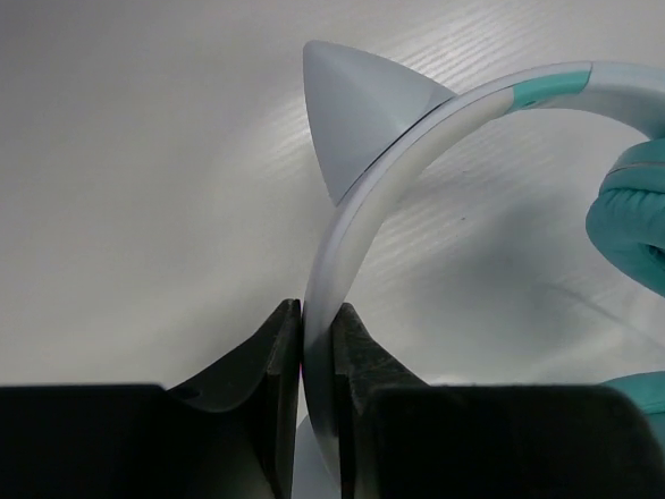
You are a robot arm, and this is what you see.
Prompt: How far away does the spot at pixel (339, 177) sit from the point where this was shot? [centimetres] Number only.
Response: 13.8

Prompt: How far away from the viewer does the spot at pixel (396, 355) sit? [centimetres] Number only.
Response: 24.7

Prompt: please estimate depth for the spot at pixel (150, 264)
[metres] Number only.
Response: 0.234

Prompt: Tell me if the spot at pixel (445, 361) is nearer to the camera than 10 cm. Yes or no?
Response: No

